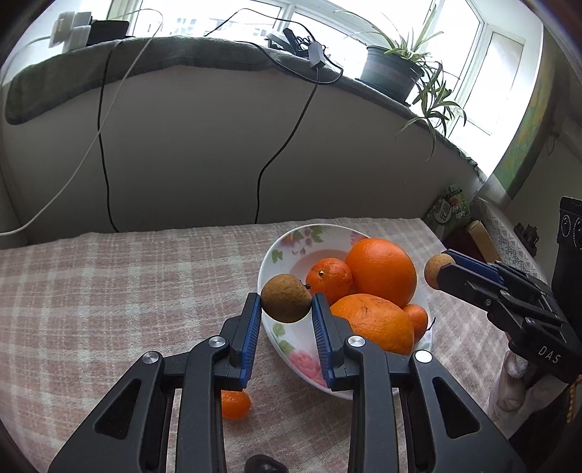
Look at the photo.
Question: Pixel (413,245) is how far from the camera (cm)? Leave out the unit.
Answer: 34.0

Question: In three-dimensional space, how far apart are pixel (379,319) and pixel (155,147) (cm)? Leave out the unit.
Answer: 31.5

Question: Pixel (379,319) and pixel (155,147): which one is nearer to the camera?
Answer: pixel (379,319)

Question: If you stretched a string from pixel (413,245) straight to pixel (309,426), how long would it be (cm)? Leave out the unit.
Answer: 32.4

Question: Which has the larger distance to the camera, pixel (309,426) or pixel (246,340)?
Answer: pixel (309,426)

